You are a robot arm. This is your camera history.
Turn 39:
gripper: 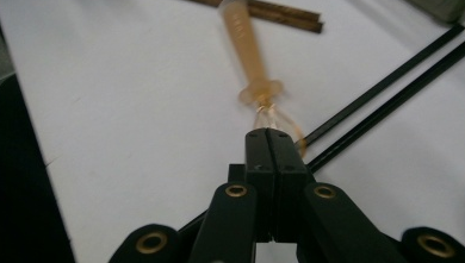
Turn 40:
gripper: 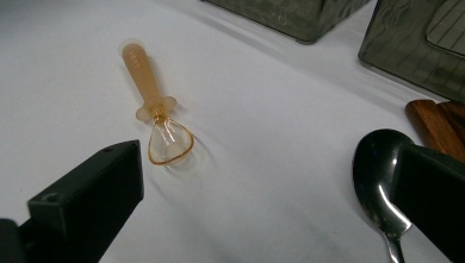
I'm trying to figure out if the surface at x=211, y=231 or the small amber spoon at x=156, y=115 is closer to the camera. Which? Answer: the surface at x=211, y=231
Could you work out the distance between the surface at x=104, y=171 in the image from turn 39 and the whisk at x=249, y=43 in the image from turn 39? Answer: 118 millimetres
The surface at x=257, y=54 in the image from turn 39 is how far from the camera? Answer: 162 millimetres
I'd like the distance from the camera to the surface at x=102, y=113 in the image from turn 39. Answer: 171 millimetres
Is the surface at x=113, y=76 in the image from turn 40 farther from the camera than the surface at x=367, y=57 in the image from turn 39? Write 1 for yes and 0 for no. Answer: 1
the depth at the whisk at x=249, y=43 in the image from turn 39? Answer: 164 millimetres
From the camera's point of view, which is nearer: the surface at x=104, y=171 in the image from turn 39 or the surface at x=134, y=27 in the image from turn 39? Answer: the surface at x=104, y=171 in the image from turn 39
